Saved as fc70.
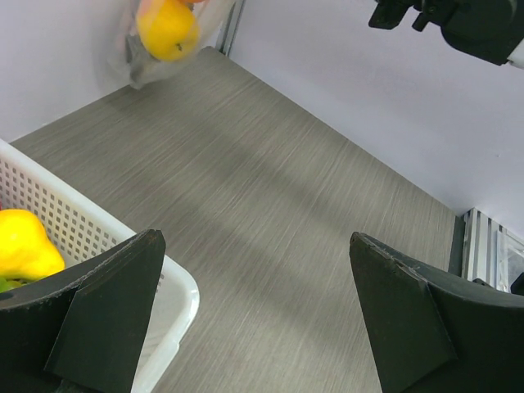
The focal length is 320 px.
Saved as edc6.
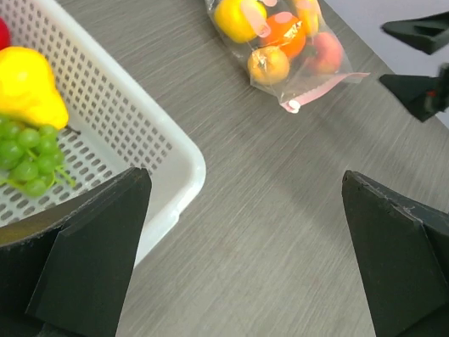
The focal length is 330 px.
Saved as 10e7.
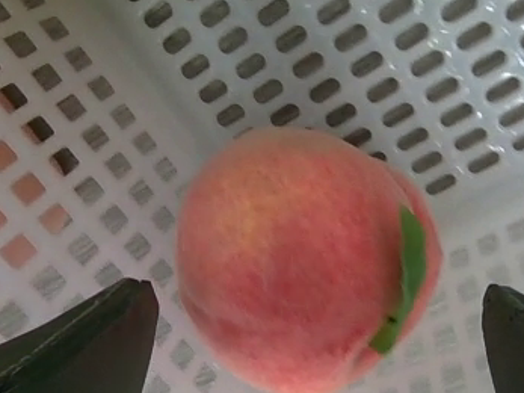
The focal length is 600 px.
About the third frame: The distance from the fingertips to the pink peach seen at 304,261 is 1.7 centimetres.
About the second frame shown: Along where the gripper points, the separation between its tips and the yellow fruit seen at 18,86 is 15.2 centimetres.
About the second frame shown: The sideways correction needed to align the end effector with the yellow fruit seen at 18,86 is 21.3 centimetres left.
